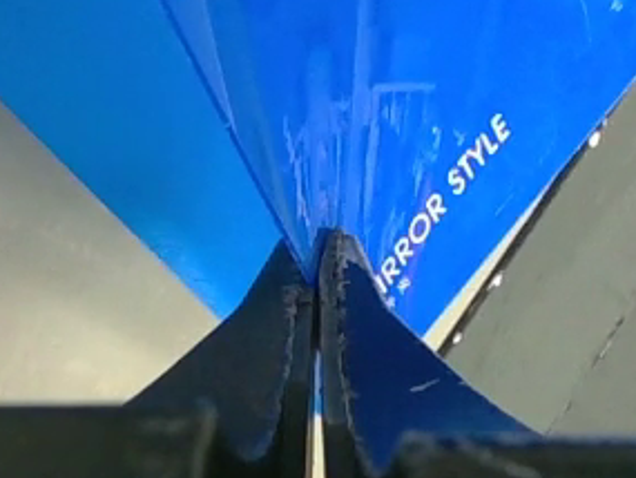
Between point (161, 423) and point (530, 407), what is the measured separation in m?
0.281

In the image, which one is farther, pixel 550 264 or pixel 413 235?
pixel 550 264

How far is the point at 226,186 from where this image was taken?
0.184 meters

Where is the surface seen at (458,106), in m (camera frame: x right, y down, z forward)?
(0.032, -0.031, 0.197)

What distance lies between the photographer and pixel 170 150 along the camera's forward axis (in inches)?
7.09

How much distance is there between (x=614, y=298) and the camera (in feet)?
0.988

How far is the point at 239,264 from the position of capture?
0.191 metres

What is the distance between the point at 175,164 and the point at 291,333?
0.292 ft

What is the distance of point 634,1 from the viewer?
0.232 metres

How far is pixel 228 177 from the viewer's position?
18.4 cm

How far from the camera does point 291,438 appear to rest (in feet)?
0.247

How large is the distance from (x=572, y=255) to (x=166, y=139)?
0.156 metres

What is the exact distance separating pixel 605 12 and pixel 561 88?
1.04 inches

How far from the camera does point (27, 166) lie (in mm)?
182

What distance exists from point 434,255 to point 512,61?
0.053 m

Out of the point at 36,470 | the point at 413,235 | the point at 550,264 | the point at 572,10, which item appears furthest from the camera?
the point at 550,264

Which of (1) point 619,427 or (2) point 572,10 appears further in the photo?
(2) point 572,10

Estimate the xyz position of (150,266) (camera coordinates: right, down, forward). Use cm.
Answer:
(-3.9, 0.6, 20.7)

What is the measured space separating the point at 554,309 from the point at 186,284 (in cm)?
14.3

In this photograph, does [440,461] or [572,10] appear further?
[572,10]

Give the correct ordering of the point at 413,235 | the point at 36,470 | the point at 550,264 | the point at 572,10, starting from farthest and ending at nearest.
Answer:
1. the point at 550,264
2. the point at 572,10
3. the point at 413,235
4. the point at 36,470

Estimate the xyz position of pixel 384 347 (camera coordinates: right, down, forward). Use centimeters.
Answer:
(0.7, 1.2, 9.6)

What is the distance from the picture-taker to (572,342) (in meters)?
0.299
